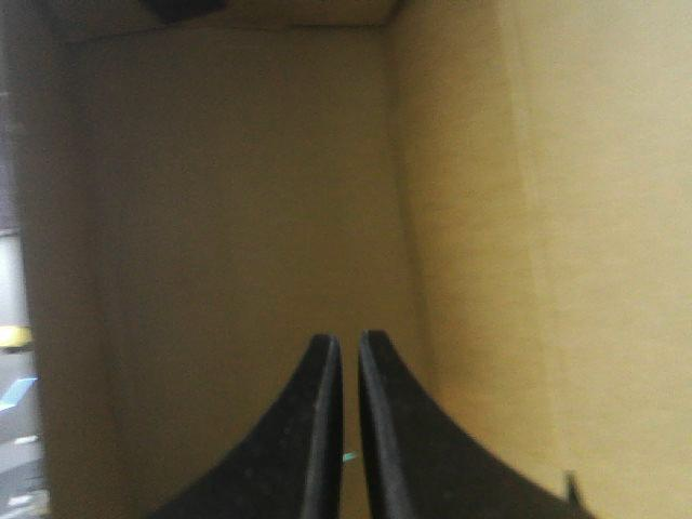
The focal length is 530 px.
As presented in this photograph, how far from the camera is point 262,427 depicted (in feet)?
0.264

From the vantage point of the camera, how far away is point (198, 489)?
6.5 cm

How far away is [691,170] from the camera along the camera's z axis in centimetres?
20.3

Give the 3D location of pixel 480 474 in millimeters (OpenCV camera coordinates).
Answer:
(17, 30, 66)

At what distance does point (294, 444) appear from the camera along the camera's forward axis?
0.075 metres

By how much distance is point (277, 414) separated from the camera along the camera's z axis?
3.31 inches

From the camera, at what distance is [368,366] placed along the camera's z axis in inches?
3.91

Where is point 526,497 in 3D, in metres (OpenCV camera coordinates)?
(0.021, 0.030, 0.060)

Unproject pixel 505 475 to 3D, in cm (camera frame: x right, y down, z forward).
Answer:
(2.0, 3.0, 6.6)

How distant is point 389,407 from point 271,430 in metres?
0.019

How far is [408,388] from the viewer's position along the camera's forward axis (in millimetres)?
91

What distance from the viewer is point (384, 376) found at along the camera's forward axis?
94 millimetres

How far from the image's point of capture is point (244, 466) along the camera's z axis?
7.0 cm
